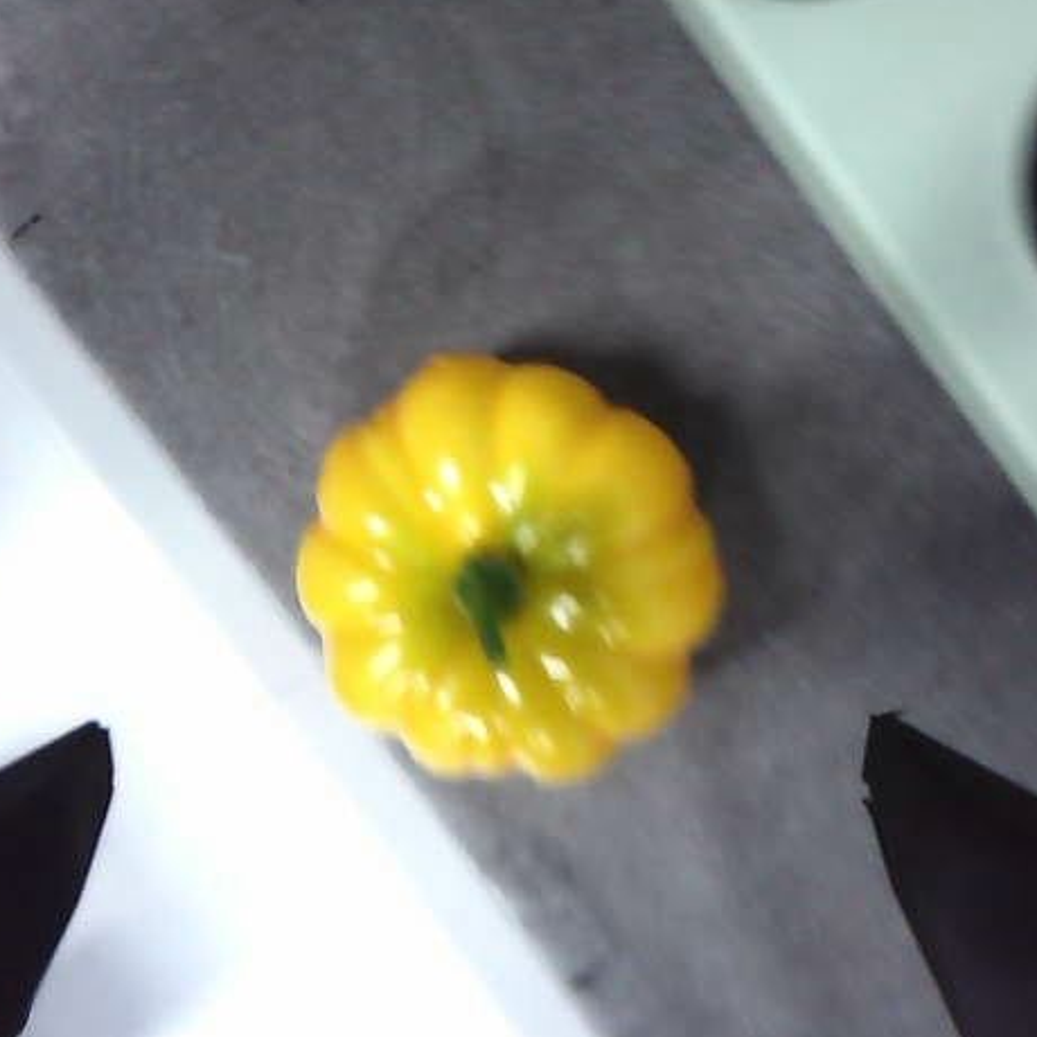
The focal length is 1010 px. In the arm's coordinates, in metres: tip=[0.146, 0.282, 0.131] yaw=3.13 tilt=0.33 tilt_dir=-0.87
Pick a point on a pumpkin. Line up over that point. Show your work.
Pumpkin: at (512, 566)
Where the gripper would land: (560, 643)
Gap right in the picture: about -0.009 m
Gap up in the picture: about 0.013 m
Picture right, in the arm's axes = (cos(yaw), sin(yaw)) = (cos(3.13), sin(3.13)) = (-1.000, 0.012)
Picture up, in the arm's axes = (-sin(yaw), cos(yaw)) = (-0.012, -1.000)
Move = gap right * picture right + gap up * picture up = -0.009 * (-1.000, 0.012) + 0.013 * (-0.012, -1.000) = (0.009, -0.013) m
New position = tip + move = (0.146, 0.282) + (0.009, -0.013) = (0.155, 0.269) m
Distance to move = sqrt(0.009^2 + (-0.013)^2) = 0.016 m
Already lined up (within 0.02 m)? 0.016 < 0.02, so yes
